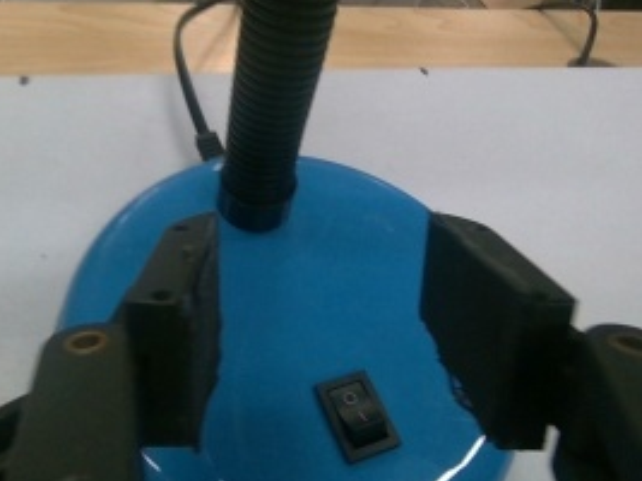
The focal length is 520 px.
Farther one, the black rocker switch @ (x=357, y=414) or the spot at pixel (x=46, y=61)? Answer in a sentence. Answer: Ranking the black rocker switch @ (x=357, y=414) and the spot at pixel (x=46, y=61) by depth, the farther comes out as the spot at pixel (x=46, y=61).
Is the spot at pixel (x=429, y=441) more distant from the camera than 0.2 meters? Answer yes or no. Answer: no
